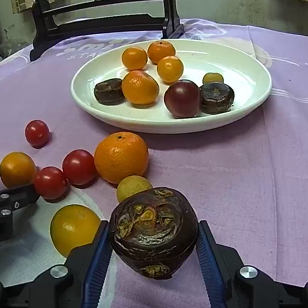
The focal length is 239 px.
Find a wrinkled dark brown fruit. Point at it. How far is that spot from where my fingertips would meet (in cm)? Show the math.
Where the fingertips would meet: at (156, 232), depth ≈ 12.9 cm
Wrinkled dark brown fruit: at (154, 236), depth ≈ 10.1 cm
Forward = object depth - fingertip depth = 10.1 - 12.9 = -2.8 cm
Right of the fingertips ≈ -0.1 cm
Down from the fingertips ≈ -0.6 cm
Total distance = sqrt(forward^2 + right^2 + down^2) = sqrt((-2.8)^2 + (-0.1)^2 + (-0.6)^2) = 2.9 cm
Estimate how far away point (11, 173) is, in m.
0.191
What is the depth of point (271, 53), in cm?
35.8
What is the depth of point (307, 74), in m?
0.303
